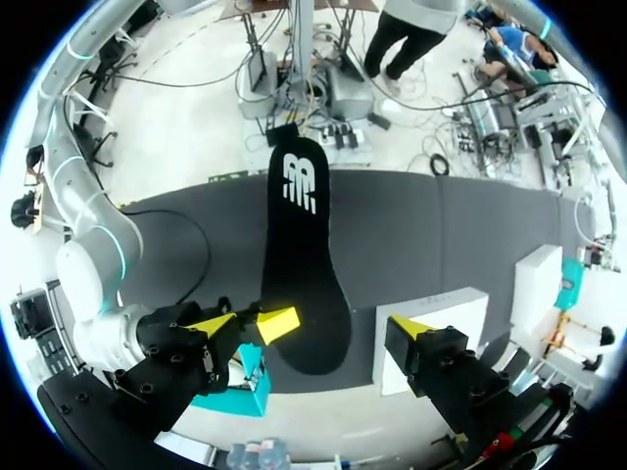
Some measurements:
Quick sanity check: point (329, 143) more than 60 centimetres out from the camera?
Yes.
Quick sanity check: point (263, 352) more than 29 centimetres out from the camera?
Yes.
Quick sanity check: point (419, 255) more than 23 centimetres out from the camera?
Yes.
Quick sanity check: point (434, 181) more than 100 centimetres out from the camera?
No.
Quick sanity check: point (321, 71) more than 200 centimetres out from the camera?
No.
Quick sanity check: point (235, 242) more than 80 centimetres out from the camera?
No.
